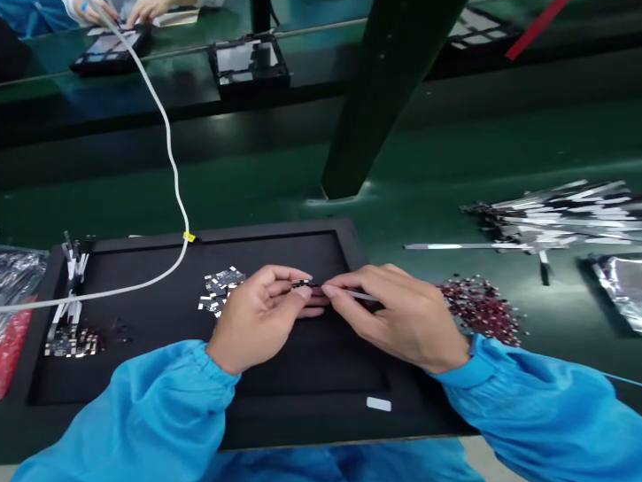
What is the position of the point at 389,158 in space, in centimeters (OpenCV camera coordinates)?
(10.0, -17.4, 49.2)

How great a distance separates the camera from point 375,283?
10.10 inches

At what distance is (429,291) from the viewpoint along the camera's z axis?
263mm

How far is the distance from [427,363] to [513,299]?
0.191 metres

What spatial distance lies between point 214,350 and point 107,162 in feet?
3.246

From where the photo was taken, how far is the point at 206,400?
0.209 meters

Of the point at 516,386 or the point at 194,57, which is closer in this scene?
the point at 516,386

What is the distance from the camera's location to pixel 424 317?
245 mm

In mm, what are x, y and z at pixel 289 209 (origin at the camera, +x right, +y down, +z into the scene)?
(-46, -62, 412)

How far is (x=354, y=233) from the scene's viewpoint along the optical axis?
0.390 m

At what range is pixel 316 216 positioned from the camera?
0.415 m

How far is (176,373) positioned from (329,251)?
0.817ft

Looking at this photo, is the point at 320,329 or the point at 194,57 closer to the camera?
the point at 320,329

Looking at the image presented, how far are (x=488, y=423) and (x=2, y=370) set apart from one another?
491mm

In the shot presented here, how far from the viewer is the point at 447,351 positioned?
0.860ft

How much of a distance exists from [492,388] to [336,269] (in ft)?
0.586

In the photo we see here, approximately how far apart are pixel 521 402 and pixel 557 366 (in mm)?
47

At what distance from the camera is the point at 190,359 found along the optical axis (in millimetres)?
218

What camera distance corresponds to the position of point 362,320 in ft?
0.864

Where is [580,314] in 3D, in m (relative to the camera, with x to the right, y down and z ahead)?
(0.269, 0.107, 0.411)
